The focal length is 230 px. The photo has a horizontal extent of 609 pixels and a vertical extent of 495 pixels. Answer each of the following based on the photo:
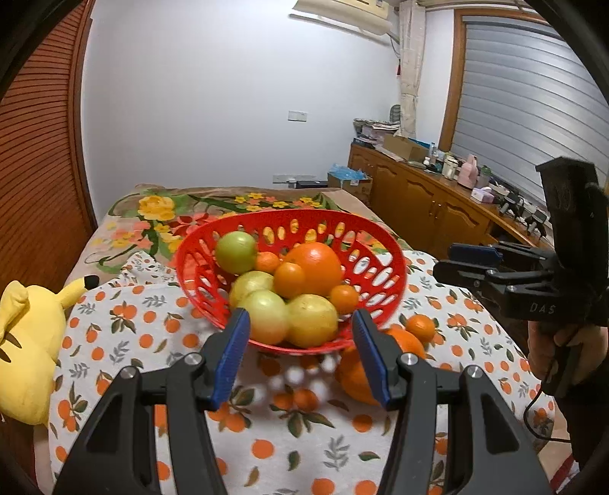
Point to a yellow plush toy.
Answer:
[27, 343]

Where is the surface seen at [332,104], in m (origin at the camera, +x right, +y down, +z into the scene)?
(0.276, -1.371, 1.840)

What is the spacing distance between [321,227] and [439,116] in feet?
6.481

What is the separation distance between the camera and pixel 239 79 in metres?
1.466

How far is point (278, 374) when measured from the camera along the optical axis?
0.225 meters

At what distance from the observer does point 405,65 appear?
1437mm

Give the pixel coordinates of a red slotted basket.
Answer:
[385, 263]

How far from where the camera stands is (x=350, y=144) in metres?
2.148

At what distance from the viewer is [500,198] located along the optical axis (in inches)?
43.42

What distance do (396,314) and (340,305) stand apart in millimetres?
114

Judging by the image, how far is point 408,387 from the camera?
6.3 centimetres

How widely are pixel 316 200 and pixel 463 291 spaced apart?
106.3cm

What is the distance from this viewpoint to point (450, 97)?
51.34 inches

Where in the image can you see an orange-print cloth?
[267,438]

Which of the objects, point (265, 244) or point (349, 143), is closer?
point (265, 244)

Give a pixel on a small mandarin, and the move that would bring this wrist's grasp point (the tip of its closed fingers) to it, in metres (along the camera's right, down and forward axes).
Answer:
[420, 328], offset (0.146, 0.059, 0.124)

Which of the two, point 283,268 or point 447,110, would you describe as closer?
point 283,268

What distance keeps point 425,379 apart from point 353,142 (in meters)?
2.409

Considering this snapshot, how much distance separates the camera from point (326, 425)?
18.1 centimetres

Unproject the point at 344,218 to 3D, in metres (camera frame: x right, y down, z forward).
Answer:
(0.060, -0.050, 0.330)

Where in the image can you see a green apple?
(236, 252)

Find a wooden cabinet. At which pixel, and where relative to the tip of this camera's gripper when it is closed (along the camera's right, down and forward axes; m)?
(426, 206), offset (0.845, -0.355, 1.280)

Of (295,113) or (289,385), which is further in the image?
(295,113)
